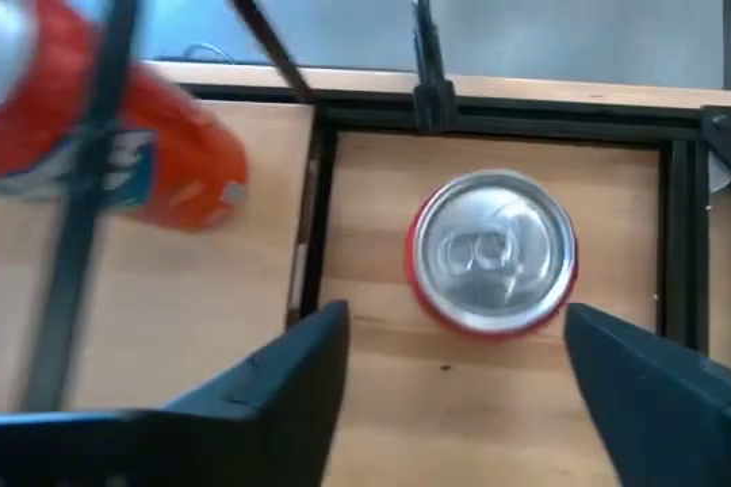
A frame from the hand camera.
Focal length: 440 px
Someone behind the camera has a finger on the silver can at pixel (x=492, y=245). Should I tell them to slide it right or left to reach the red can at pixel (x=176, y=180)?

Left.

One statement says the silver can at pixel (x=492, y=245) is right of the image centre; another says it is left. Which should be accepted, the first or the second?

The first.

Would someone who claims the red can at pixel (x=176, y=180) lies left of the image centre be mistaken?

No.

